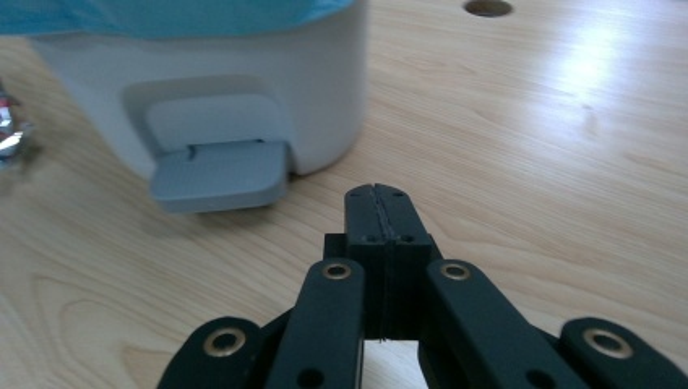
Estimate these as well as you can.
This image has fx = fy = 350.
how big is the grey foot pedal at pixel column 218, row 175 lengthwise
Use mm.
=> It comes to about 66 mm.
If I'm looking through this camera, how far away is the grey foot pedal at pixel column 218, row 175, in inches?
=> 6.9 in.
